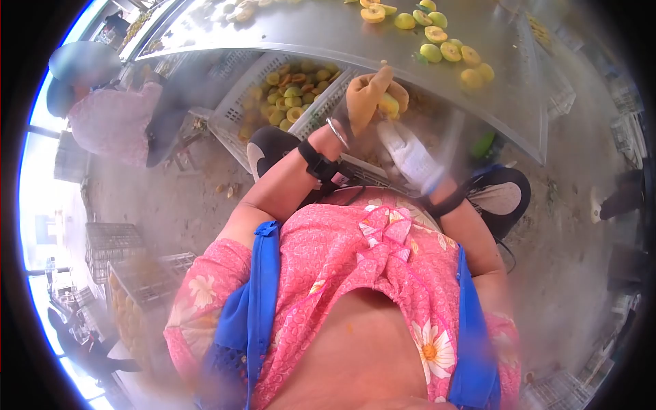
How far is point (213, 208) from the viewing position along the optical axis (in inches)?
35.88

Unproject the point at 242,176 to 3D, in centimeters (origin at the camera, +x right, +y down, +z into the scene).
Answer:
(-43.9, -12.7, 88.9)

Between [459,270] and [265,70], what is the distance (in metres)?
0.890

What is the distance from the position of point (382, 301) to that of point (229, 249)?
0.530ft

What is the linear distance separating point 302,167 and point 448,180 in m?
0.770

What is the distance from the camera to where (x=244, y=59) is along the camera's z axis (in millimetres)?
792

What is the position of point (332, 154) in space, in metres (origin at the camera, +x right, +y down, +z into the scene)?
(-0.010, -0.080, 0.334)

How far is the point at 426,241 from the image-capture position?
0.251 meters

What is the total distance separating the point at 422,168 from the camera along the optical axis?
0.305 meters

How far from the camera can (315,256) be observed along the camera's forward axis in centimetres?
20.2

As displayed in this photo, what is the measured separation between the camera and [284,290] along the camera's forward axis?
153 millimetres

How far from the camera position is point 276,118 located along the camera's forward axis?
66.4 centimetres

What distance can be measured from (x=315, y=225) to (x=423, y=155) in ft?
0.659

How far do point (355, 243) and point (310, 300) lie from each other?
0.299 ft

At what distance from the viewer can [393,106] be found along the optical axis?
0.305 m

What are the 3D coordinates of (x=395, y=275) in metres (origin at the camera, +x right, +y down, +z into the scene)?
(0.058, 0.072, 0.198)

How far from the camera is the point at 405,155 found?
30.1 centimetres
